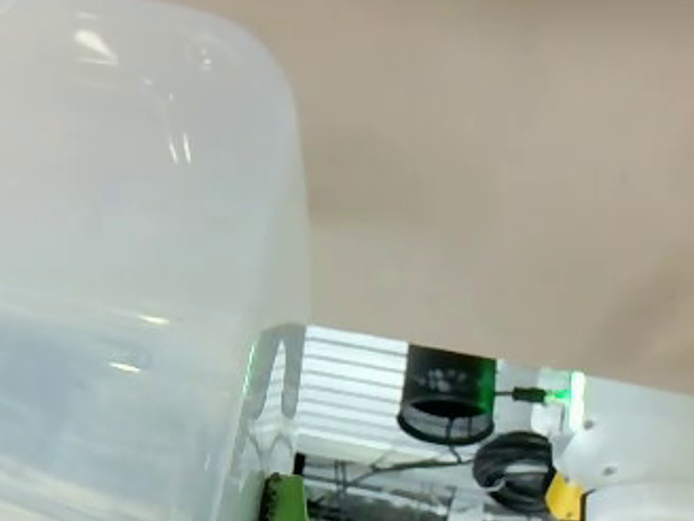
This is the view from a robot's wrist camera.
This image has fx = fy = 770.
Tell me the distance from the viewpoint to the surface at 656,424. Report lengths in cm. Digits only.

55

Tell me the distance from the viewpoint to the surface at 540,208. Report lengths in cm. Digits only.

35

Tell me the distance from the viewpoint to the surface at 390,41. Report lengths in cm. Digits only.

29

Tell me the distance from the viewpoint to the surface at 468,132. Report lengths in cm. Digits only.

32

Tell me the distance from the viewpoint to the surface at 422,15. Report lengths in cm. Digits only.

28

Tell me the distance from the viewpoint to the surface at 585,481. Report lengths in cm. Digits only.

58

